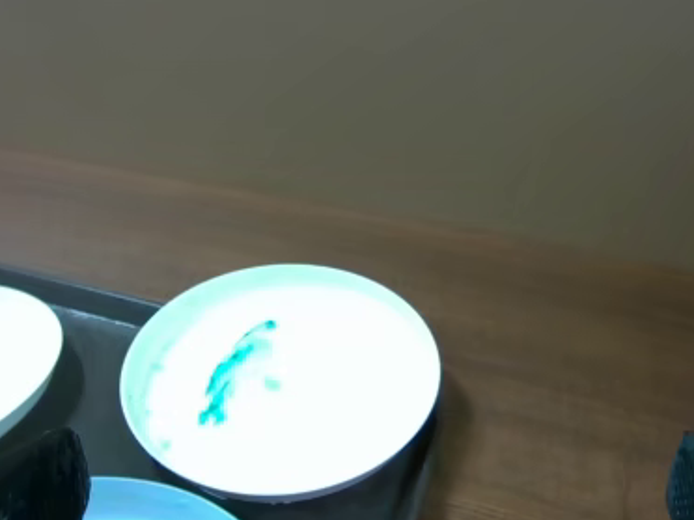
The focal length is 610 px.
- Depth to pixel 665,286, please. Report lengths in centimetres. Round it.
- Measured from the camera, pixel 665,286 is 54 centimetres away.
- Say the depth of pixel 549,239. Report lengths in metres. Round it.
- The distance from the camera to pixel 549,239 is 0.61 metres.
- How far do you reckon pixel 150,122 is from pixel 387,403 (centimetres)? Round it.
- The real-world distance between pixel 150,122 and pixel 387,403 is approximately 46 centimetres.
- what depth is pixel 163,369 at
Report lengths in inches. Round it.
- The z-distance from the camera to pixel 163,369 is 15 inches.
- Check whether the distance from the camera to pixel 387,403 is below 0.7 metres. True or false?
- True
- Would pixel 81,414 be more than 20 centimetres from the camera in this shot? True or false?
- True
